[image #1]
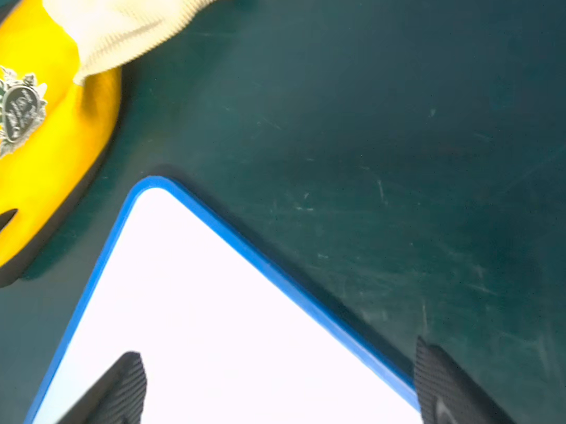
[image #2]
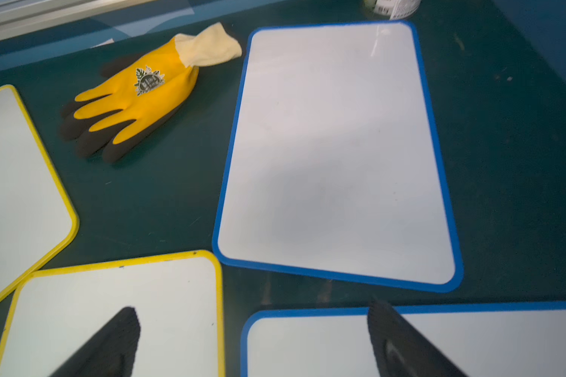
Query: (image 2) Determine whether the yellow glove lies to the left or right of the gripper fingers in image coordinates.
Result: Left
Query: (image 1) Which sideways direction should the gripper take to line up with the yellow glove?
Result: Left
